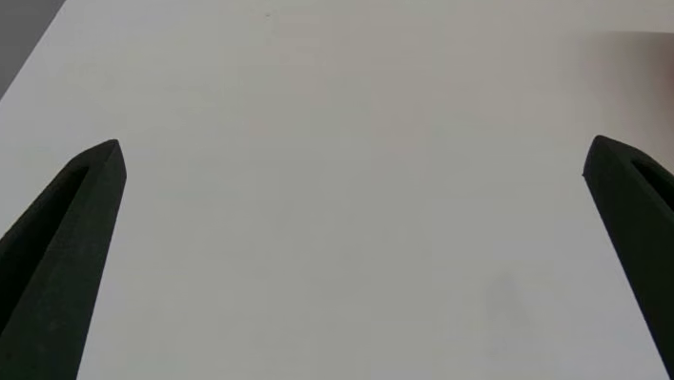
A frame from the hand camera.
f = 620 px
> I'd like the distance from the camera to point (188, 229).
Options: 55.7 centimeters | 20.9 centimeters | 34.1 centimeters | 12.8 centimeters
34.1 centimeters
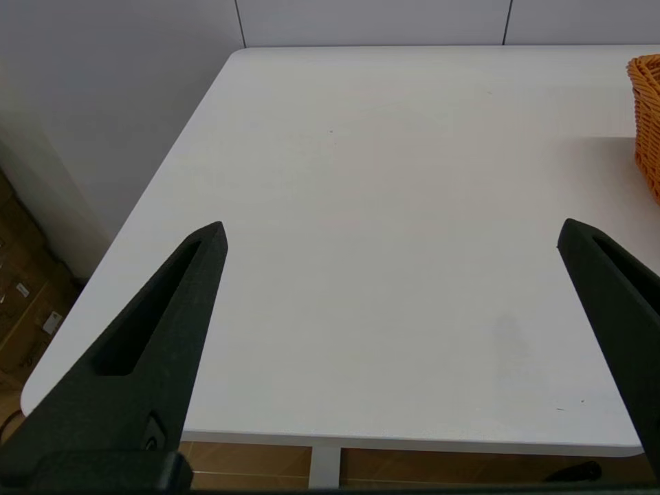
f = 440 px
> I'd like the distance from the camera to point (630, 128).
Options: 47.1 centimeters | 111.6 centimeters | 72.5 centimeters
47.1 centimeters
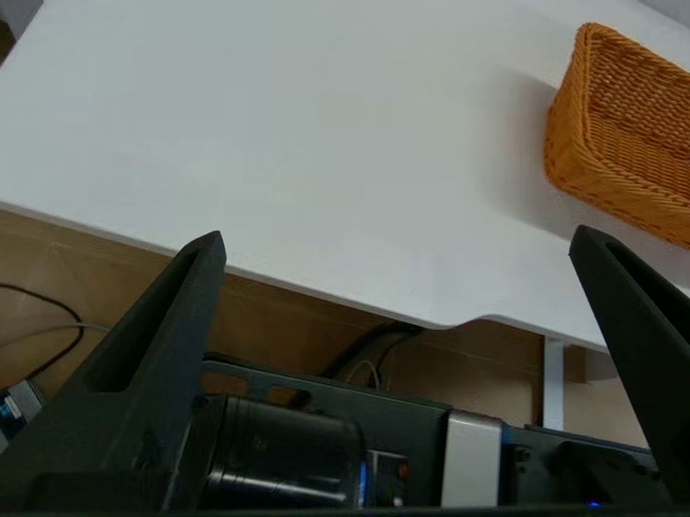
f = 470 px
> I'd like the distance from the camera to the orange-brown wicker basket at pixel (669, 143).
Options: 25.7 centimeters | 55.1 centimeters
55.1 centimeters
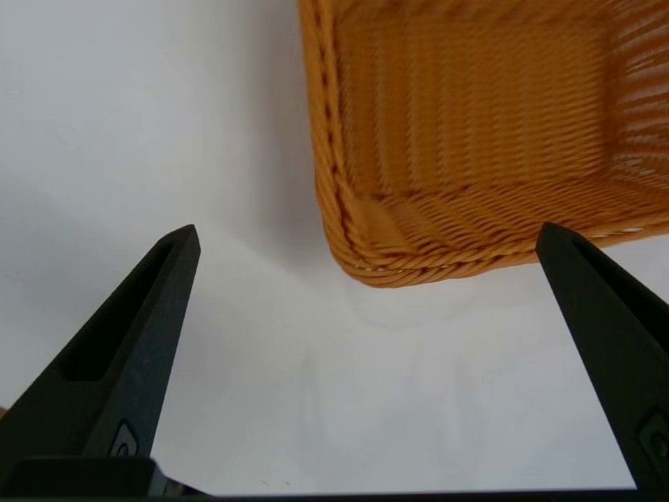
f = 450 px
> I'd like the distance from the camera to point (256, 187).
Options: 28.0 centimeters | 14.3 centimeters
28.0 centimeters
